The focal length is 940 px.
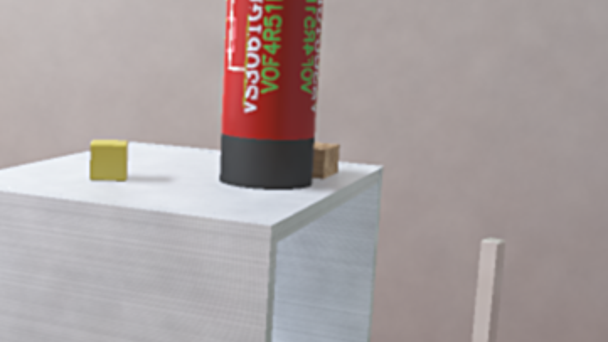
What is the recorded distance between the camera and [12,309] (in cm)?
67.7

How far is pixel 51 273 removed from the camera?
0.662 meters

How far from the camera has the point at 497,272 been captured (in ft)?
9.246

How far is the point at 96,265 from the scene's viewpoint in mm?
650
